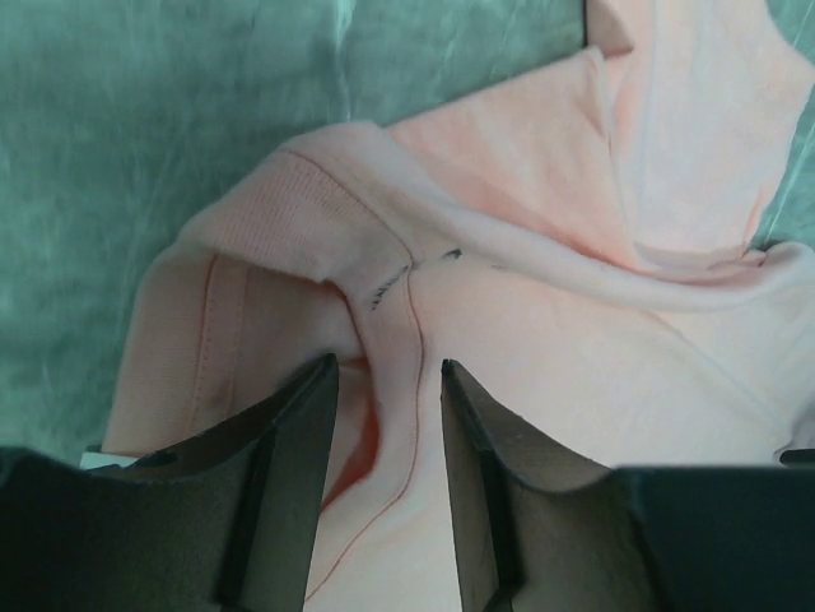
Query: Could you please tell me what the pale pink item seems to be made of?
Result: Soft knit fabric
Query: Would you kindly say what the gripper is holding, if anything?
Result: The gripper does not appear to be holding anything between its fingers.
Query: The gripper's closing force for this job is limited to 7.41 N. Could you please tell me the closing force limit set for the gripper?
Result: The gripper's closing force is limited to 7.41 N.
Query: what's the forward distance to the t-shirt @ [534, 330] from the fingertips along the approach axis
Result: 42 mm.
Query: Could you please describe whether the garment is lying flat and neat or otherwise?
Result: Crumpled and loosely bunched
